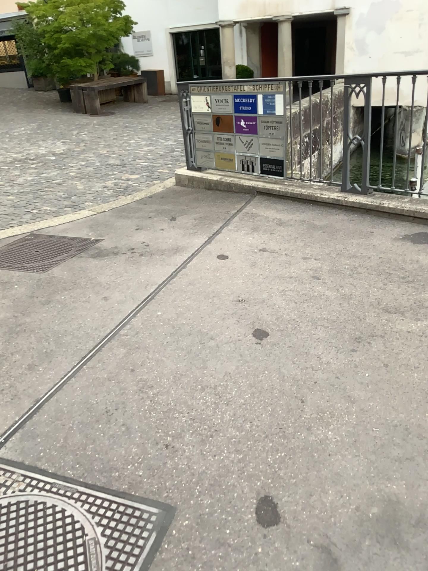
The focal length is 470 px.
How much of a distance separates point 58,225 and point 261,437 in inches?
141

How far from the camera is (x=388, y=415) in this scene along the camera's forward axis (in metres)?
1.92

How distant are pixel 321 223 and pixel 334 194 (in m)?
0.53

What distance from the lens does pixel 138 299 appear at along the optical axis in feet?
9.92

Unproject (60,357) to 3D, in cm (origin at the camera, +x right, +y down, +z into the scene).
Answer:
(-81, 38, 247)

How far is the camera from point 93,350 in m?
2.50

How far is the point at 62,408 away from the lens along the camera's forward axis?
2104mm

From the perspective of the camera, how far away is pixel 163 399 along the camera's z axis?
2.12m

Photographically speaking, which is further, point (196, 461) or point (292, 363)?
point (292, 363)

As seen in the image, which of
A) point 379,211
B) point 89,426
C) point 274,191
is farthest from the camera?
point 274,191

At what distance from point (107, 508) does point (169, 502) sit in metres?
0.21

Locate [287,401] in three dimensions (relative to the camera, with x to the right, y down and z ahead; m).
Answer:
(0.31, 0.51, 2.04)

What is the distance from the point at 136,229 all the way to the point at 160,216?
15.2 inches

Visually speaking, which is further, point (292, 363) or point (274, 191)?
point (274, 191)

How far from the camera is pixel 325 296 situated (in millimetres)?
2857

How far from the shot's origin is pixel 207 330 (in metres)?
2.63

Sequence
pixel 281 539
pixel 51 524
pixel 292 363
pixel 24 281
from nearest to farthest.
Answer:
pixel 281 539, pixel 51 524, pixel 292 363, pixel 24 281

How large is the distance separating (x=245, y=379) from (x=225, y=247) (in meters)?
1.68

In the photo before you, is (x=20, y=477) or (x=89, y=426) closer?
(x=20, y=477)

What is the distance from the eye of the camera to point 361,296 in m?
2.82

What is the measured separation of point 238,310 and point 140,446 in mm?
1137

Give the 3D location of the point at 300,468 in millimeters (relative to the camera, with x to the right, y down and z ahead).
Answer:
(311, 666, 1712)

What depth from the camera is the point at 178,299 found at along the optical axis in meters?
2.98
